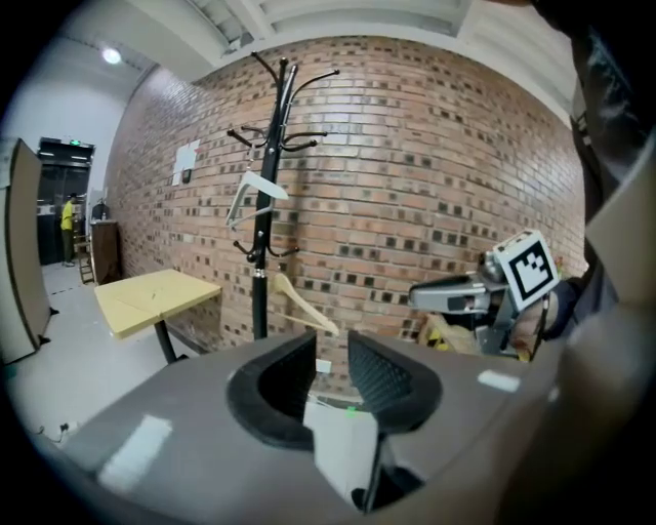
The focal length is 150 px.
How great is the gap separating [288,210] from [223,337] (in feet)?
3.243

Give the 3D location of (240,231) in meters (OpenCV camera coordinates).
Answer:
(-0.471, -0.145, 0.738)

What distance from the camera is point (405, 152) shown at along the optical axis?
1.791ft

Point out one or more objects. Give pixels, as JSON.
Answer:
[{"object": "wooden hanger", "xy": [302, 303]}, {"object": "white hanger", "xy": [254, 193]}]

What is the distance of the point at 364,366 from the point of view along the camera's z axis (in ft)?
0.298

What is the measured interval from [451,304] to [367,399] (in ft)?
0.509

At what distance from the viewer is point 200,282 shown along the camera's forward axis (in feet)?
2.668

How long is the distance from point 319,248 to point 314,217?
137mm

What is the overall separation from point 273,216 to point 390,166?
56.8cm

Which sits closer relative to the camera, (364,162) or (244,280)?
(364,162)

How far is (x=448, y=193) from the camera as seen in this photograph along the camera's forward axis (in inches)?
21.27

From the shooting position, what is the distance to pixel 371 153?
57.3 centimetres

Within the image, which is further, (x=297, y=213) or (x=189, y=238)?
(x=189, y=238)

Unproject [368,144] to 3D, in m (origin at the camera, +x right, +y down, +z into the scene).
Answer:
(0.166, -0.497, 0.568)

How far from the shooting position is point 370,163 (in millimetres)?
582

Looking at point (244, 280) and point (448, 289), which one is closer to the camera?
point (448, 289)

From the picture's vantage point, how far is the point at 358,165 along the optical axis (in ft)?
1.940

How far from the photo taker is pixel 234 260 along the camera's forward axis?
77.3cm
